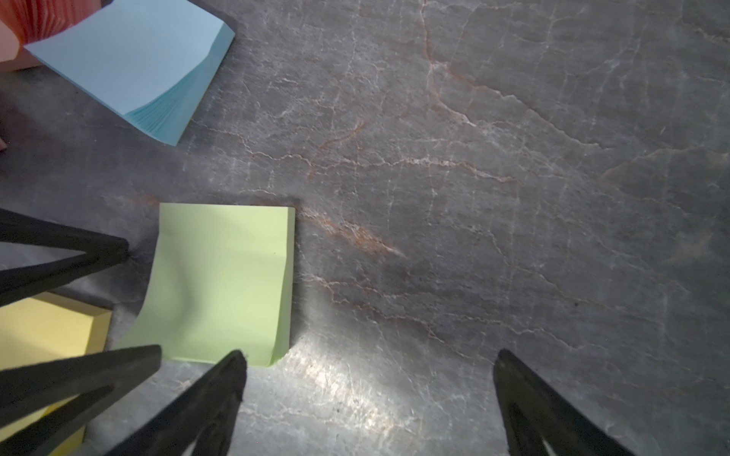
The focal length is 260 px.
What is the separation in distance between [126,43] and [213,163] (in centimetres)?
7.8

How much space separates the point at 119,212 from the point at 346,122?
0.500 ft

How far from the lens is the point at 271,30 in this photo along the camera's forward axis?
0.520 feet

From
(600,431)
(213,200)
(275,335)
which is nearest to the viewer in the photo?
(600,431)

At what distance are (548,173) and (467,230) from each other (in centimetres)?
5.1

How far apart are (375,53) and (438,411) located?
0.189 m

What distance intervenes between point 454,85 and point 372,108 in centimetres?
4.8

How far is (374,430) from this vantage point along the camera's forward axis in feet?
0.446

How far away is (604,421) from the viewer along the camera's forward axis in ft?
0.413

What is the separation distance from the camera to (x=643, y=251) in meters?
0.129

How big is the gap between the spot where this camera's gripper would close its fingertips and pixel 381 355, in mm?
47

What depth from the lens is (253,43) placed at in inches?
6.27

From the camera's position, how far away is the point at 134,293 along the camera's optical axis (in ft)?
0.510

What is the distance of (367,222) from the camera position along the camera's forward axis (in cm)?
14.4

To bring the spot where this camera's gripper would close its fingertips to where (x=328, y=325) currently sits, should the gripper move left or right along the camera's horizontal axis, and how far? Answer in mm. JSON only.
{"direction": "left", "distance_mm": 22}

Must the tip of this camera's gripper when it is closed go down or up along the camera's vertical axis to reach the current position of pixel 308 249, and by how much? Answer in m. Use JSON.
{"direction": "up", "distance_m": 0.036}

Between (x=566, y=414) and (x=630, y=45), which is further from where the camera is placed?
(x=630, y=45)

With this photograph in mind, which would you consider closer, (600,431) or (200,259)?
(600,431)

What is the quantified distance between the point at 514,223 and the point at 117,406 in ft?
0.818

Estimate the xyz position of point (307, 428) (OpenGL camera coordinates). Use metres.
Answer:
(-0.032, -0.105, -0.139)

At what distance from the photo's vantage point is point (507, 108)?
0.462 feet

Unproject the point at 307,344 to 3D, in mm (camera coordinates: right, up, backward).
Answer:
(-33, -64, -143)

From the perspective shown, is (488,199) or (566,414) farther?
(488,199)

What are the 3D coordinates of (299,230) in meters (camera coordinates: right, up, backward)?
(-0.039, -0.004, -0.148)

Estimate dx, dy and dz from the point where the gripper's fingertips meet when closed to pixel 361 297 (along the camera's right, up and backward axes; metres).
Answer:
(-0.004, 0.012, -0.046)

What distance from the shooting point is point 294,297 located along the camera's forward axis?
145mm

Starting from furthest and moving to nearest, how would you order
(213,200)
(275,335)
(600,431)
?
(213,200) → (275,335) → (600,431)
